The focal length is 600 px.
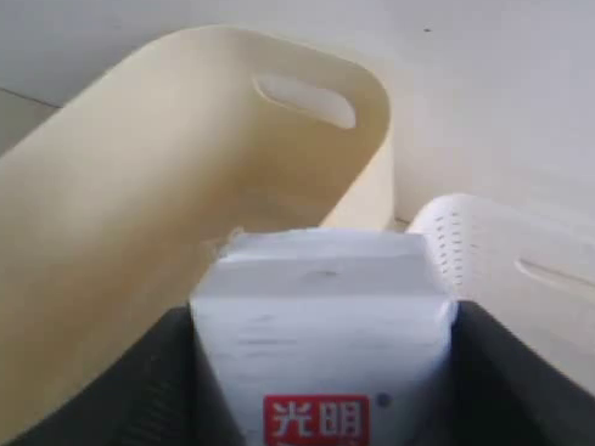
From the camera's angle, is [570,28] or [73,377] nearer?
[570,28]

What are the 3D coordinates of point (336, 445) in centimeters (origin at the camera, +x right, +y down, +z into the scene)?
(0.6, 3.5, 9.8)

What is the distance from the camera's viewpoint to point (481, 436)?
7.6 centimetres

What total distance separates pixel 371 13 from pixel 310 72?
0.190 feet

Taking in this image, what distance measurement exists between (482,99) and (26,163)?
23.7 centimetres

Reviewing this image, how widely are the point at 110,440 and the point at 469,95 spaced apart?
255 millimetres

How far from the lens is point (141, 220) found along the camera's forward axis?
1.304 feet

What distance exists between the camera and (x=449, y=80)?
0.287 metres

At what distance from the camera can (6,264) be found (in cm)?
33.3

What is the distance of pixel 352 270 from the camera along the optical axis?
4.14 inches

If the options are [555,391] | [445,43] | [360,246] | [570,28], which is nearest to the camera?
[555,391]

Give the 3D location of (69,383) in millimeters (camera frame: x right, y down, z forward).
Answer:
(-142, 99, 389)

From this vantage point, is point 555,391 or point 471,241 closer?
point 555,391

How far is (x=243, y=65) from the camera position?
36.0 centimetres

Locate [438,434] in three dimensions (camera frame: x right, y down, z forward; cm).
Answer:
(2.3, 3.4, 10.0)

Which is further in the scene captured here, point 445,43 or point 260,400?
point 445,43

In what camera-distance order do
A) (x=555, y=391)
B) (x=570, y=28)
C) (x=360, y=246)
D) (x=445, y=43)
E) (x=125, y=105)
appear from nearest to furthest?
(x=555, y=391) → (x=360, y=246) → (x=570, y=28) → (x=445, y=43) → (x=125, y=105)

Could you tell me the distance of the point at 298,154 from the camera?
15.55 inches

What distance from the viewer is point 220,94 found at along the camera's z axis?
382 millimetres

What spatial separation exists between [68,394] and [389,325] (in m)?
0.341

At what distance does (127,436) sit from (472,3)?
0.225 m

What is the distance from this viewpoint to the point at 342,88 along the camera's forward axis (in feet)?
1.033

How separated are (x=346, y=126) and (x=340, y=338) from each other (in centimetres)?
26.3
